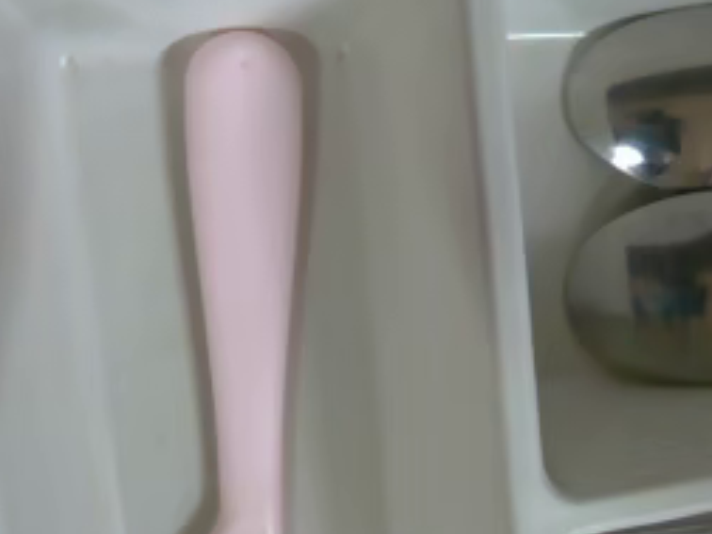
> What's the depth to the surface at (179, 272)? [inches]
Looks like 7.2 in.
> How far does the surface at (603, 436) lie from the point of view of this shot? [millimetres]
I'd estimate 168 mm.
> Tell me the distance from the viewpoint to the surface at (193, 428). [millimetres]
185 mm, roughly.
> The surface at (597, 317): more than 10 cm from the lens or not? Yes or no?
Yes.
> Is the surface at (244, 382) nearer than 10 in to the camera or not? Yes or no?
Yes.
